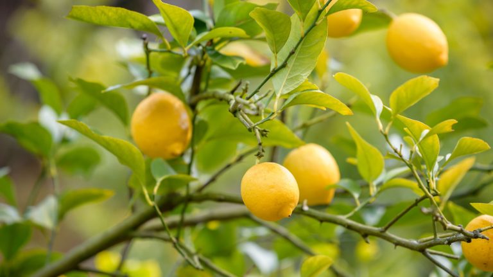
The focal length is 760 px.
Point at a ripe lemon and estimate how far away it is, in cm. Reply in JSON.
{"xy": [161, 126], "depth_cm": 77.7}
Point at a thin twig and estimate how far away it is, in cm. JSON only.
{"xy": [225, 168], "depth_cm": 85.6}
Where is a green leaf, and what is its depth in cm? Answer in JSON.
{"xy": [114, 18], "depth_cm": 71.9}
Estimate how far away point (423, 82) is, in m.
0.69
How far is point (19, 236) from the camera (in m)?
0.98
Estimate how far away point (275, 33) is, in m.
0.68
